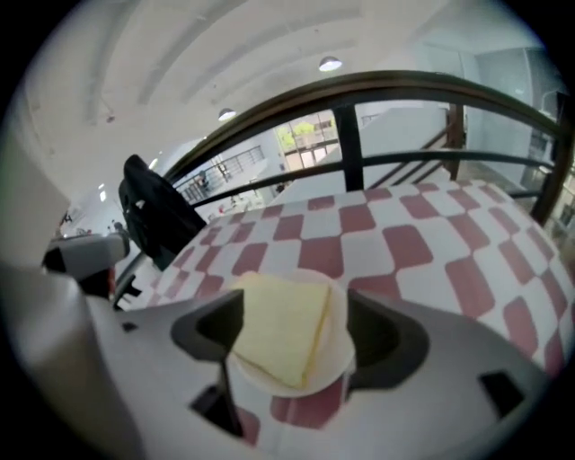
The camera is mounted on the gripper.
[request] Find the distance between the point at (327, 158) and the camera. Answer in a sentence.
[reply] From where the picture was taken, the point at (327, 158) is about 167.4 centimeters away.
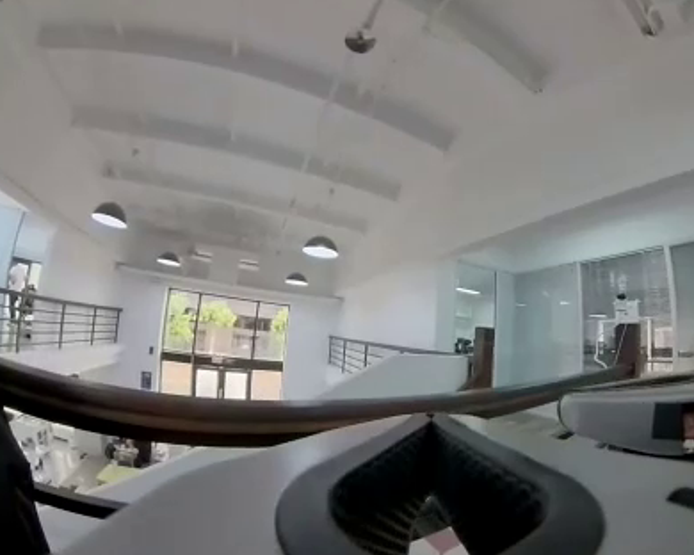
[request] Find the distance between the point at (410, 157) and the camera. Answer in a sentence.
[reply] From where the picture was taken, the point at (410, 157) is about 357.1 centimeters away.
